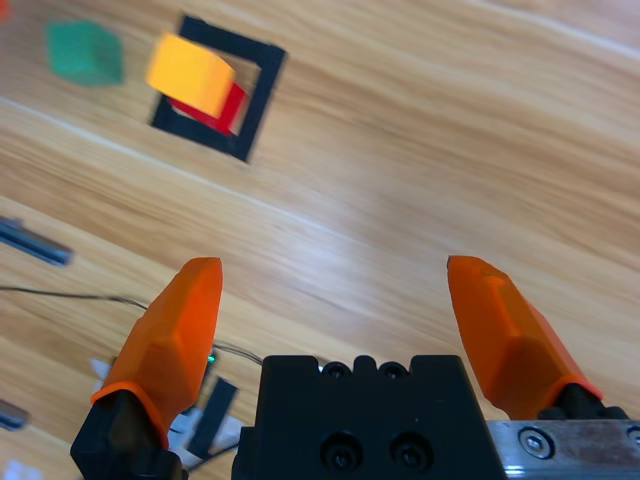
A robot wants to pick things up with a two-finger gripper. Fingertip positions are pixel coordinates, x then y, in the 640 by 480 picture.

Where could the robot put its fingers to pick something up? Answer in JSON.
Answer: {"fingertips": [[70, 94], [125, 26]]}

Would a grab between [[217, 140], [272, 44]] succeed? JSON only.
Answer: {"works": false, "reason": "slips"}

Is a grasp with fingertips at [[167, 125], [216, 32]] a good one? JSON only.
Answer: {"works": true}

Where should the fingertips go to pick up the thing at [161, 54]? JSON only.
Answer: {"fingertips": [[180, 118], [207, 46]]}

